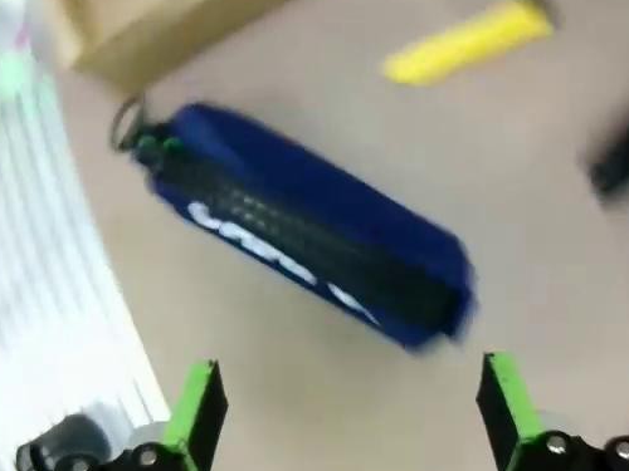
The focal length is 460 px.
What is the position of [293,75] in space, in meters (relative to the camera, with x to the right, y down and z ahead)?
(-0.016, -0.118, 0.325)

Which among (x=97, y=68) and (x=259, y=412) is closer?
(x=97, y=68)

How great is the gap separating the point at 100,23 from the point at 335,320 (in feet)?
1.05

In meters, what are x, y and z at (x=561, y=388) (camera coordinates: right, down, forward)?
(0.192, 0.118, 0.306)

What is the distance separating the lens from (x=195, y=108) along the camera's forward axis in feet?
0.85

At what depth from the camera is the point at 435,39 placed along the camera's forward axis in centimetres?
31.6

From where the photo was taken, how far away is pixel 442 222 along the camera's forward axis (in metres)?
0.32

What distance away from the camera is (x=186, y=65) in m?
0.33

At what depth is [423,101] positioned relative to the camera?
0.32 meters

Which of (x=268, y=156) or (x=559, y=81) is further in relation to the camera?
(x=559, y=81)

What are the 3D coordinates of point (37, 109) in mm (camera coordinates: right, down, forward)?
(-349, -161, 489)

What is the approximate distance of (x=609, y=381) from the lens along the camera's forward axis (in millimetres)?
302

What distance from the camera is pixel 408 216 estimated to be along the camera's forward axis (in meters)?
0.29

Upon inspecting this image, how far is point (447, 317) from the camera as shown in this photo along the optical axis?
248 millimetres

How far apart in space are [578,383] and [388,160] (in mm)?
229

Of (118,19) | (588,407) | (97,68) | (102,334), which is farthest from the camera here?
(102,334)

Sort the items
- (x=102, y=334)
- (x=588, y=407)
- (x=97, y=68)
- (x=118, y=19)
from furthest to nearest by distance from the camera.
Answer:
(x=102, y=334) > (x=118, y=19) > (x=588, y=407) > (x=97, y=68)

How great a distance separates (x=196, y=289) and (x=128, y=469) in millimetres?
241

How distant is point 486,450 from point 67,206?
1.647ft

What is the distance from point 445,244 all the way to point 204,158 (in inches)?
6.32

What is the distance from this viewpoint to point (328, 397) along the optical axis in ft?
1.05

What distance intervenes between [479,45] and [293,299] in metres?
0.23

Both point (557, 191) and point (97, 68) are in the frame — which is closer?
point (97, 68)
